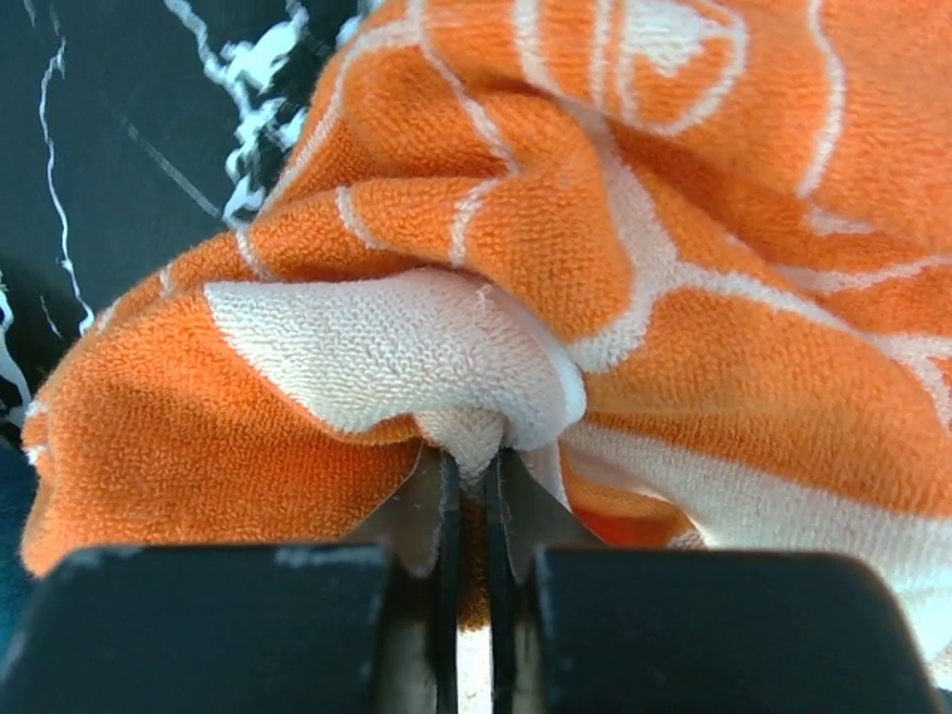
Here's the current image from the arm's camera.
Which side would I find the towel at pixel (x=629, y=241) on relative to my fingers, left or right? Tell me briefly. Measured against the claw, the towel at pixel (x=629, y=241) lies right.
